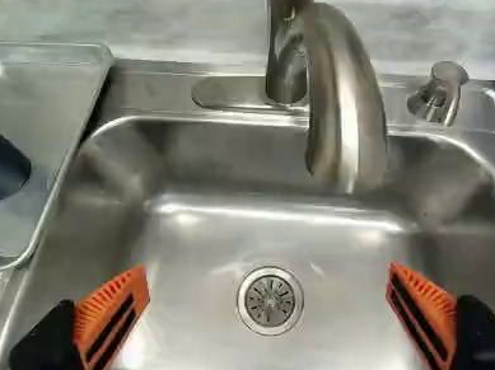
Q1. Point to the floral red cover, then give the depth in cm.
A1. no floral red cover in this image

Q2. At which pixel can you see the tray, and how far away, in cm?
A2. <36, 93>, 43.8 cm

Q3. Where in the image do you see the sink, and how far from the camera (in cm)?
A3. <196, 253>, 55.1 cm

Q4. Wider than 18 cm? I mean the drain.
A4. no

